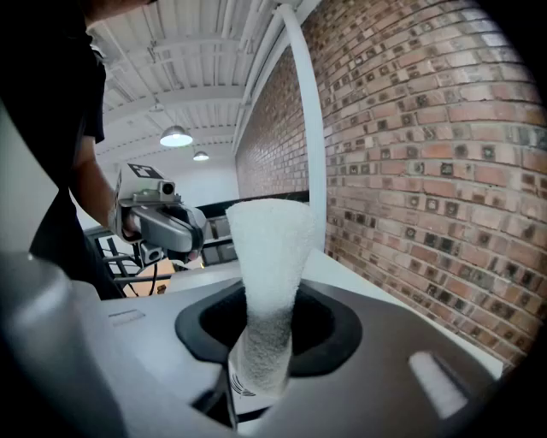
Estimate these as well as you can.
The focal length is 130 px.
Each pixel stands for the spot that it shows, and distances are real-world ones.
What's the as-the-crow-flies distance from point (362, 226) to point (249, 132)? No need to be exact. Answer: Around 2.6 m, point to point.
Relative to the camera, is point (353, 217) farther off than point (194, 145)? Yes or no? Answer: no
Relative to point (362, 226), how far back does point (277, 136) sit? No need to be exact. Answer: Depth difference is 0.7 m.
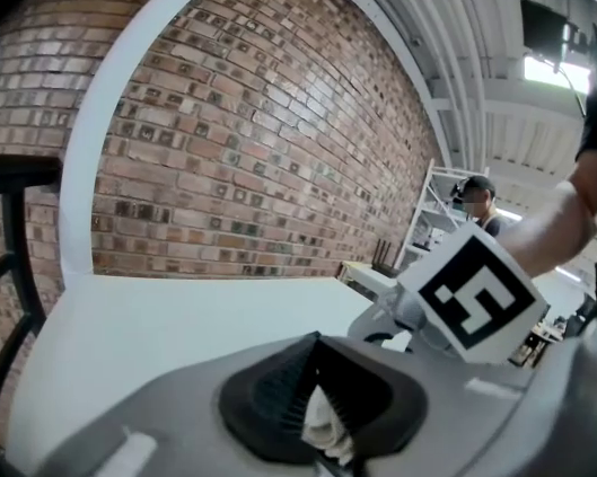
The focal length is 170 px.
What's the as-the-crow-flies distance from point (453, 211) to point (289, 115)? No need to be exact. Answer: Around 1.8 m, point to point.
Relative to the camera, is point (423, 221) farther off than point (349, 170)? Yes or no? Answer: yes
Relative to point (221, 247), how far back does point (413, 239) sit? No need to be exact. Answer: Depth difference is 1.1 m.
